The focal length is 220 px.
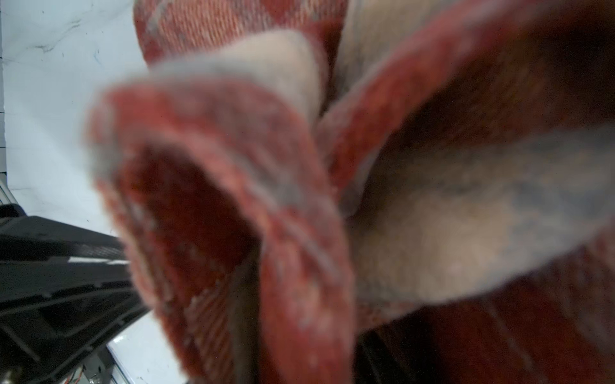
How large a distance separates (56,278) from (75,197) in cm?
21.9

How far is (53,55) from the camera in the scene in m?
0.222

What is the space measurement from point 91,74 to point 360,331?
0.284m

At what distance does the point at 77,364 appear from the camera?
10.1 centimetres

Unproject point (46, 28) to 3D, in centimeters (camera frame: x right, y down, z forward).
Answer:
(-26.0, -15.7, 22.0)

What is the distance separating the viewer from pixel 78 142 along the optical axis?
0.224 m

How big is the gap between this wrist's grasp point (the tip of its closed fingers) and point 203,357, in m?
0.050

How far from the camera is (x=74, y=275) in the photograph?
3.57 inches

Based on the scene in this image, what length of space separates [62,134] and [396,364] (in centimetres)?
35.3

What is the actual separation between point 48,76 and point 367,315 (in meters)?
0.369

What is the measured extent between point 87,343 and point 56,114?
0.261 m

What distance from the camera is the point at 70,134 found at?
22.9 centimetres

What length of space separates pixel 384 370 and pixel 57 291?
0.127 meters

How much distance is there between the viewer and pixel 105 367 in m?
0.258

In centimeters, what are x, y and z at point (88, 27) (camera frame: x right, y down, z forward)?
(-18.6, -13.5, 18.8)

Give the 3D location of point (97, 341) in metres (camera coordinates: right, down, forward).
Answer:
(-0.098, 0.068, 0.104)

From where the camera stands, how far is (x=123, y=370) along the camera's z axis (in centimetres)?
25.3

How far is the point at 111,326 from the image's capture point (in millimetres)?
107

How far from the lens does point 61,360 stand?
0.317 feet
